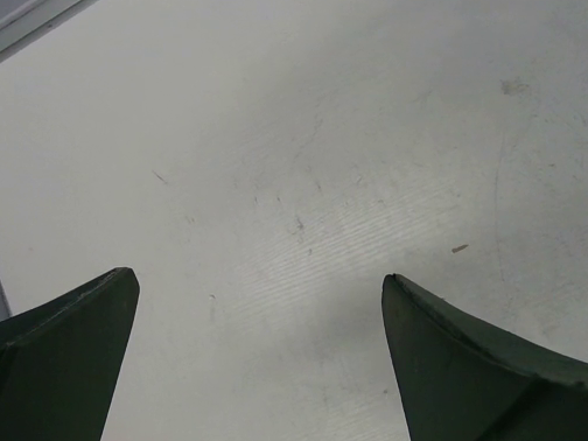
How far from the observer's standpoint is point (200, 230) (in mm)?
394

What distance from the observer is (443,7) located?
370mm

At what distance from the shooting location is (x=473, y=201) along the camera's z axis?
0.353 meters

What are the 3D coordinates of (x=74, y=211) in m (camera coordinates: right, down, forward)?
(-0.206, -0.008, 0.419)

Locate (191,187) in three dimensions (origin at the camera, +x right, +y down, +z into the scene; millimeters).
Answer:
(-89, -29, 399)

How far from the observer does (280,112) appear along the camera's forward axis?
38.9cm

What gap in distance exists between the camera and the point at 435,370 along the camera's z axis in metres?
0.101

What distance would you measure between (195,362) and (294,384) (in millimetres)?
87

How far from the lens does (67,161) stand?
42.5 cm

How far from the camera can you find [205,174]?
397 mm

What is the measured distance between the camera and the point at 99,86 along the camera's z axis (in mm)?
425

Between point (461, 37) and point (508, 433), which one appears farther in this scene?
point (461, 37)

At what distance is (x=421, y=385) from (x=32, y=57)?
48.5 centimetres

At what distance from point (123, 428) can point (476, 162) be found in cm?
37.0

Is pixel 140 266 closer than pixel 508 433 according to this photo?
No

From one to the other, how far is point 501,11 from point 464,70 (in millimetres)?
53

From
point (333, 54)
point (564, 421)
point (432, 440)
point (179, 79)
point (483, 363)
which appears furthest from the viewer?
point (179, 79)

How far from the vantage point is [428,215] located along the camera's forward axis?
1.176 ft

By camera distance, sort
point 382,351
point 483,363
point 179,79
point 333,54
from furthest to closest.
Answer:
1. point 179,79
2. point 333,54
3. point 382,351
4. point 483,363

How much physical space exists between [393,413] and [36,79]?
1.460 feet

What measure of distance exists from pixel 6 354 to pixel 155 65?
15.07 inches

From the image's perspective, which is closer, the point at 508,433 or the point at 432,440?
the point at 508,433

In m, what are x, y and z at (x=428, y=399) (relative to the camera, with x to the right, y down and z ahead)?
(0.031, 0.041, 0.106)
